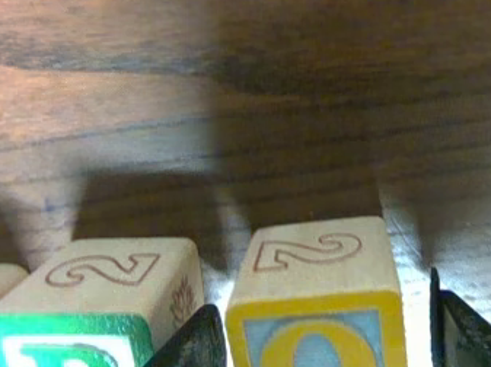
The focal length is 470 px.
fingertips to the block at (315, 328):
17mm.
